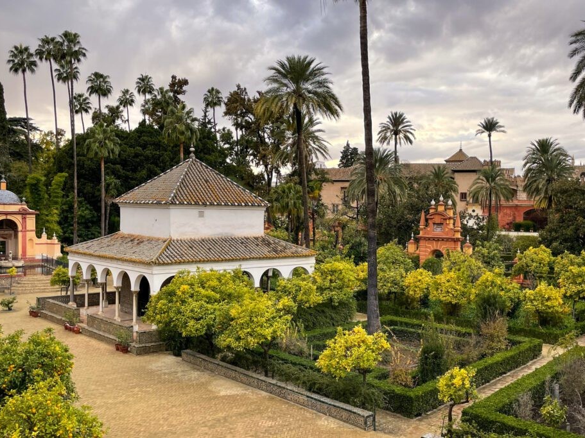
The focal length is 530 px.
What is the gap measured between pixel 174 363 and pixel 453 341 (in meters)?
9.61

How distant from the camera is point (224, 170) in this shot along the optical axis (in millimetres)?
51723

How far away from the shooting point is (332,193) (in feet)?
258

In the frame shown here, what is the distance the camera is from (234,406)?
561 inches

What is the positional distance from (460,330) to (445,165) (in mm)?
56974

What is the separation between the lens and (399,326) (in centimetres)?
2300

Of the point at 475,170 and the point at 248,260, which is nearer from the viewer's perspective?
the point at 248,260

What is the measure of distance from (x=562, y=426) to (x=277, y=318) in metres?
7.79

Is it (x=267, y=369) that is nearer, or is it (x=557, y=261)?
(x=267, y=369)

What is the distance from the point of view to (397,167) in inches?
1932

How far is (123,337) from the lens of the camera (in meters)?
20.4

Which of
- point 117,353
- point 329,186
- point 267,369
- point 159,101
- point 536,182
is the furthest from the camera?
point 329,186

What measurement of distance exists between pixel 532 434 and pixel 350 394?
437 centimetres

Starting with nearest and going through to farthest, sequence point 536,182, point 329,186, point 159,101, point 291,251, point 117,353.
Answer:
point 117,353, point 291,251, point 536,182, point 159,101, point 329,186

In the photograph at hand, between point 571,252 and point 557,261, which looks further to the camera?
point 571,252

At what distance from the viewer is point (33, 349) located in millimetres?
10478

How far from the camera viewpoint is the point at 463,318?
76.5 ft

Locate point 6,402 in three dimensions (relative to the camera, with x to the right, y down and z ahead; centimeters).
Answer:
(-497, 319, 918)

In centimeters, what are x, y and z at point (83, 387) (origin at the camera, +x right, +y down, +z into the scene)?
(-627, 508, 1596)

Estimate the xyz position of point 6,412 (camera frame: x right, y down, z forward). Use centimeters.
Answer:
(-453, 307, 838)

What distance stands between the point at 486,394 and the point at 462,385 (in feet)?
14.2

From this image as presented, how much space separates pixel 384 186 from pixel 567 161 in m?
18.9

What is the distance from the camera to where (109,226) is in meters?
54.7
